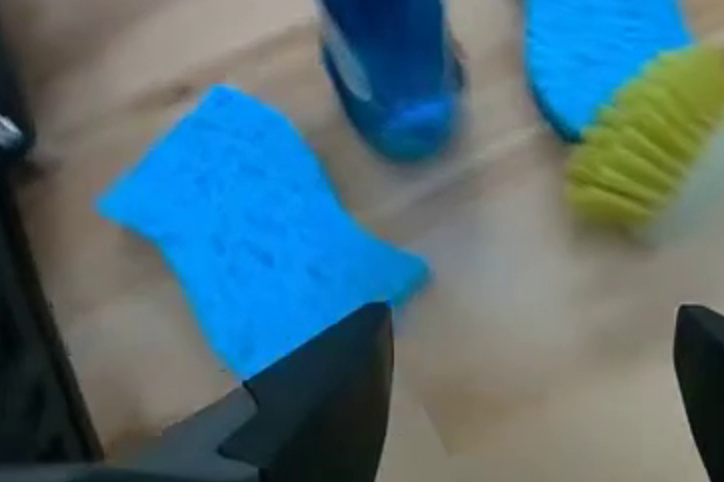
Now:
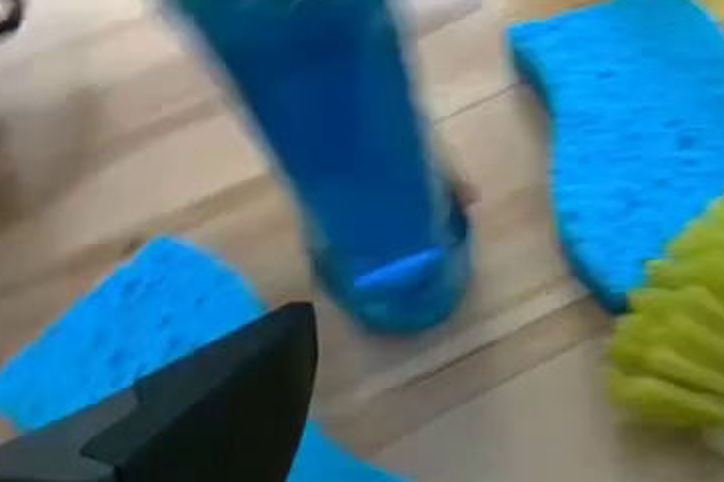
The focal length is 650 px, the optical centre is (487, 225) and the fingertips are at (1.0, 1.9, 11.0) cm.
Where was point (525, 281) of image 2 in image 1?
[504, 118]
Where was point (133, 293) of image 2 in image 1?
[202, 132]
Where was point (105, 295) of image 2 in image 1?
[181, 132]
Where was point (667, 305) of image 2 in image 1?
[609, 139]
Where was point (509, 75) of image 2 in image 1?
out of view
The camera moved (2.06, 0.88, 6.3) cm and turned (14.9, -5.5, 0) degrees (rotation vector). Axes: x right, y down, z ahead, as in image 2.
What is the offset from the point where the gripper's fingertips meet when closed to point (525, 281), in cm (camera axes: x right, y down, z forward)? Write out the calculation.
Same point in image 1: (504, 118)
Lens distortion: small
With the camera's turn undone = (504, 118) rotated by (-14.9, 5.5, 0) degrees = (567, 288)
Disparity in x = 567 - 525 = 42 px
Pixels from centre = 567 - 487 = 80 px
Depth = (focal length * move right - pixels from centre * move ahead) / disparity = (650 * 2.06 - 80 * 6.3) / 42 = (1339 - 504) / 42 = 835 / 42 = 19.9 cm
Right of the camera = (x - centre x) * depth / focal length = (525 - 487) * 19.9 / 650 = 1.2 cm
Down from the camera = (y - centre y) * depth / focal length = (281 - 225) * 19.9 / 650 = 1.7 cm
From the fingertips = (right, down, depth) - fingertips = (1.2, 1.7, 19.9) - (1.0, 1.9, 11.0) = (0.2, -0.2, 8.9) cm
Between the fingers? no
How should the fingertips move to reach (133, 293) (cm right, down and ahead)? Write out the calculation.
Same point in image 1: (202, 132)
Lens distortion: small
With the camera's turn undone = (202, 132) rotated by (-14.9, 5.5, 0) degrees = (275, 302)
Disparity in x = 275 - 133 = 142 px
Pixels from centre = 275 - 487 = -212 px
Depth = (focal length * move right - pixels from centre * move ahead) / disparity = (650 * 2.06 - (-212) * 6.3) / 142 = (1339 - (-1335.6)) / 142 = 2674.6 / 142 = 18.8 cm
Right of the camera = (x - centre x) * depth / focal length = (133 - 487) * 18.8 / 650 = -10.2 cm
Down from the camera = (y - centre y) * depth / focal length = (293 - 225) * 18.8 / 650 = 2.0 cm
From the fingertips = (right, down, depth) - fingertips = (-10.2, 2.0, 18.8) - (1.0, 1.9, 11.0) = (-11.2, 0.1, 7.8) cm
Between the fingers? no
